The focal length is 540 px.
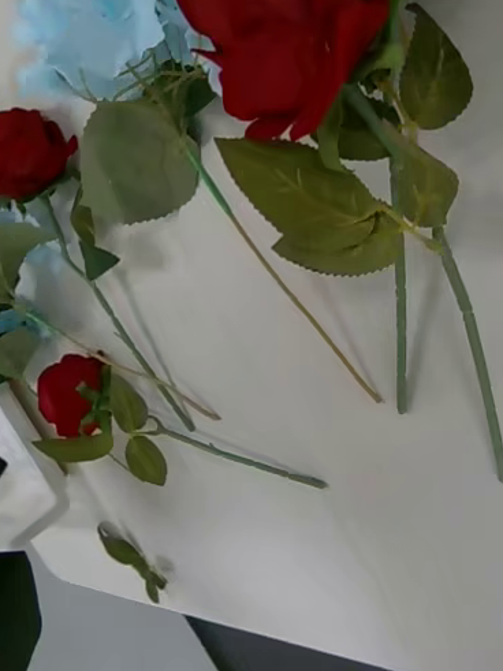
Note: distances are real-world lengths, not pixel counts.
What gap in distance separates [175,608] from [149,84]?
0.70 meters

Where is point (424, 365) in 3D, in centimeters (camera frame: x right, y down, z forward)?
(10.2, 1.7, 31.6)

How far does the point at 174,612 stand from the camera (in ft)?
8.95

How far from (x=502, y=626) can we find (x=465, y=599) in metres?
0.03

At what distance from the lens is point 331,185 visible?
0.23 m

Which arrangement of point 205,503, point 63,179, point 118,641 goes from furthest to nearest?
1. point 118,641
2. point 205,503
3. point 63,179

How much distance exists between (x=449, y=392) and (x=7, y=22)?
16.78 inches

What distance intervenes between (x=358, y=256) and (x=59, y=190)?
0.33 metres

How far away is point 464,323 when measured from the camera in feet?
0.88

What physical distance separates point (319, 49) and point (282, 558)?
460 mm

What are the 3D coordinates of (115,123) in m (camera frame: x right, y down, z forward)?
(-0.092, -0.143, 0.354)

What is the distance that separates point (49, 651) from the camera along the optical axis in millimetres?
2317

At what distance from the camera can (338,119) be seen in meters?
0.20

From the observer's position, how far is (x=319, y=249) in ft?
0.77

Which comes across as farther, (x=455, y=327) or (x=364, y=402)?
(x=364, y=402)

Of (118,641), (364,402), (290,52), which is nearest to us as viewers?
(290,52)

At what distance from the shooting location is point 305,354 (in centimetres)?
37.3

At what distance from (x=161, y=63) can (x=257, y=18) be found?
0.397 ft

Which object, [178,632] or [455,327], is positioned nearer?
[455,327]

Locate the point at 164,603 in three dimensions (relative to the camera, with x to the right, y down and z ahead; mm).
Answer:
(-122, 377, 780)

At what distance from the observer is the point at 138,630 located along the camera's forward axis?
259.2cm

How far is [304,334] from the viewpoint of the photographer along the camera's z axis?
0.36m

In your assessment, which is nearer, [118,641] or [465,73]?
[465,73]
